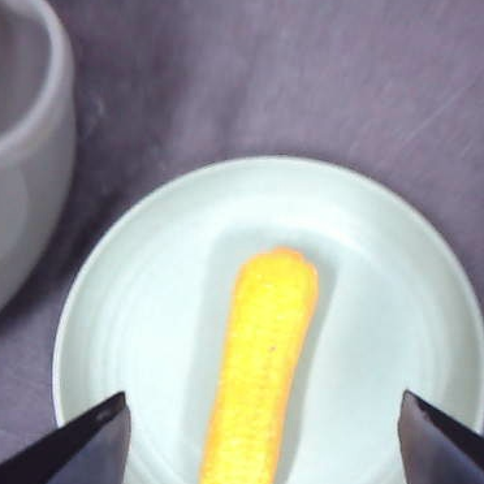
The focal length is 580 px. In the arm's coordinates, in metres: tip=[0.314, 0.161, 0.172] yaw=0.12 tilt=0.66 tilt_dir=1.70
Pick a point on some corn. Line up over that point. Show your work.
Corn: at (275, 294)
Where the gripper would land: (266, 435)
Error right in the image: about 0.004 m
Error up in the image: about 0.061 m
Image right, in the arm's axes = (cos(yaw), sin(yaw)) = (cos(0.12), sin(0.12)) = (0.993, 0.120)
Image up, in the arm's axes = (-sin(yaw), cos(yaw)) = (-0.120, 0.993)
Move = error right * image right + error up * image up = 0.004 * (0.993, 0.120) + 0.061 * (-0.120, 0.993) = (-0.003, 0.061) m
Goal = tip + move = (0.314, 0.161) + (-0.003, 0.061) = (0.311, 0.222) m
Length of the move = sqrt((-0.003)^2 + 0.061^2) = 0.061 m
Lined up before the move (within 0.02 m)? 0.061 >= 0.02, so no
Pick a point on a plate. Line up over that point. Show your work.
Plate: at (396, 324)
Where the gripper would land: (266, 435)
Error right in the image: about 0.065 m
Error up in the image: about 0.056 m
Image right, in the arm's axes = (cos(yaw), sin(yaw)) = (cos(0.12), sin(0.12)) = (0.993, 0.120)
Image up, in the arm's axes = (-sin(yaw), cos(yaw)) = (-0.120, 0.993)
Move = error right * image right + error up * image up = 0.065 * (0.993, 0.120) + 0.056 * (-0.120, 0.993) = (0.058, 0.063) m
Goal = tip + move = (0.314, 0.161) + (0.058, 0.063) = (0.372, 0.224) m
Length of the move = sqrt(0.058^2 + 0.063^2) = 0.086 m
Lined up before the move (within 0.02 m)? 0.086 >= 0.02, so no
